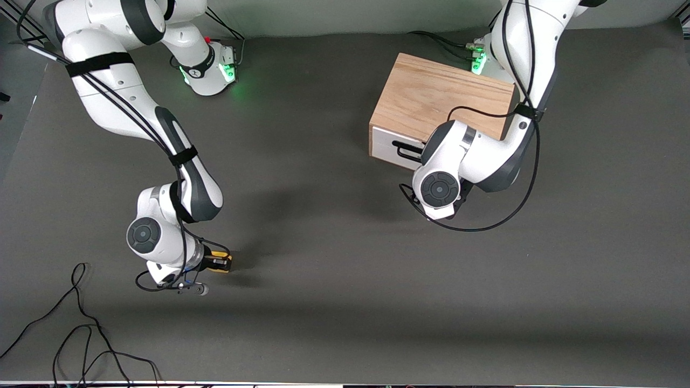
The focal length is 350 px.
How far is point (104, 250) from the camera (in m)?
1.084
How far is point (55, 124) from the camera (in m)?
1.257
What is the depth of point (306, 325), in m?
0.985
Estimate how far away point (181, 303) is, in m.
1.011
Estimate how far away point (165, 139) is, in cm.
69.6
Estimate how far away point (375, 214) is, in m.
1.086
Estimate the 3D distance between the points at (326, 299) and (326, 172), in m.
0.399
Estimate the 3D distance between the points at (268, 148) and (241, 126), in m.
0.131
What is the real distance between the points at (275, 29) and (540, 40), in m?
1.032
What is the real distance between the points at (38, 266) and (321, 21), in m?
1.230
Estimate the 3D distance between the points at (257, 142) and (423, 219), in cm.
60.6
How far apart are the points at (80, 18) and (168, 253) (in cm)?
46.6
